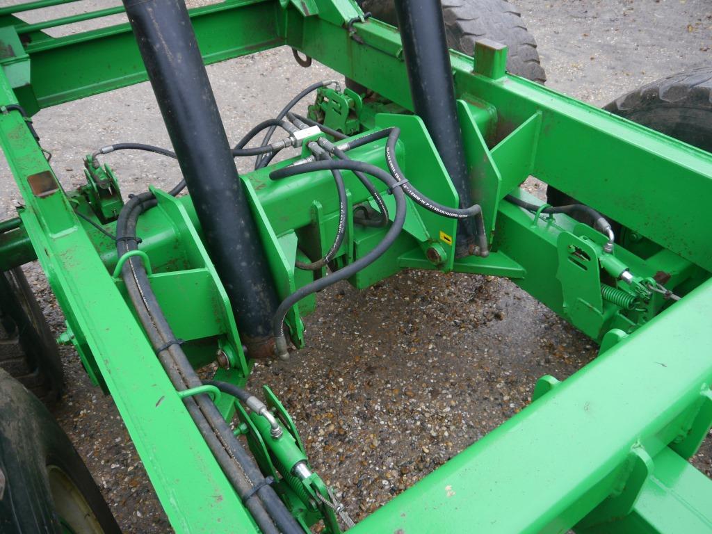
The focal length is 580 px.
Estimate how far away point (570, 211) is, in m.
1.475
